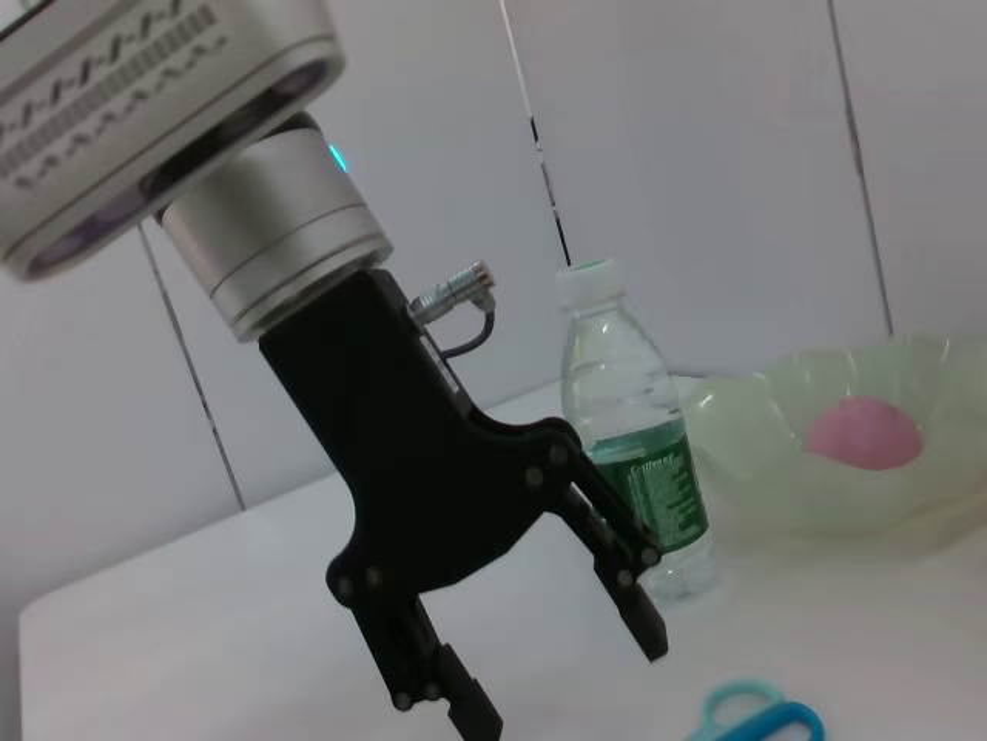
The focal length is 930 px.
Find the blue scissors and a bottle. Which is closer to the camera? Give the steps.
Blue scissors: pixel (779, 713), depth ≈ 36.6 cm
Bottle: pixel (622, 408), depth ≈ 46.3 cm
Depths: 36.6 < 46.3
Answer: blue scissors
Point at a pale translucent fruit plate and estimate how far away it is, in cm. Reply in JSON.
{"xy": [748, 423], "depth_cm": 63.4}
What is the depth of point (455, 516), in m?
0.28
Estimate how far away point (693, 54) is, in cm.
74.4
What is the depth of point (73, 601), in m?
0.76
